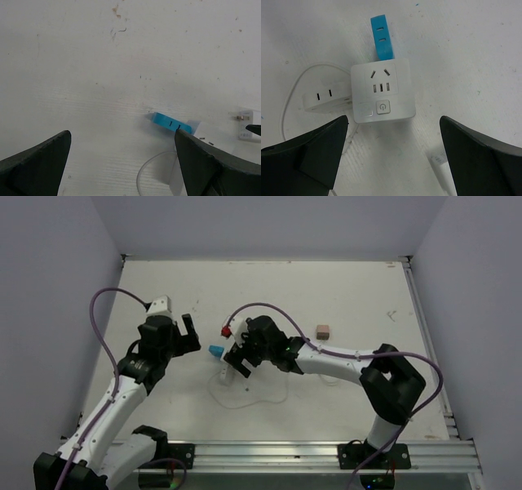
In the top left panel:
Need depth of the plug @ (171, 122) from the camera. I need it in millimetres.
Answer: 246 mm
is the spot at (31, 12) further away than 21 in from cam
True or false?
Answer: false
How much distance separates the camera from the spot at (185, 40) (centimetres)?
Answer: 34.4 cm
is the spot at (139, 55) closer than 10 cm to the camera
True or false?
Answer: false
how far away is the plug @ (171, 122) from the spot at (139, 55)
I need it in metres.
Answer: 0.140 m
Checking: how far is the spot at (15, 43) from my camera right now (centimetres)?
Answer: 28.4 cm
